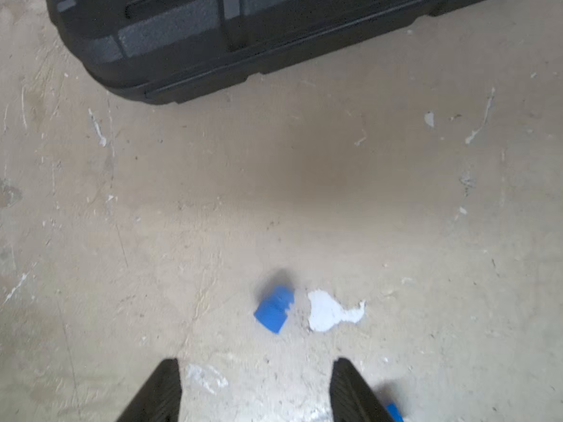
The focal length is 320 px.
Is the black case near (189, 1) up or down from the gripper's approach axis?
Up
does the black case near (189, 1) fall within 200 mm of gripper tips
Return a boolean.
True
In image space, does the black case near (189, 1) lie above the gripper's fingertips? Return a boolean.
True
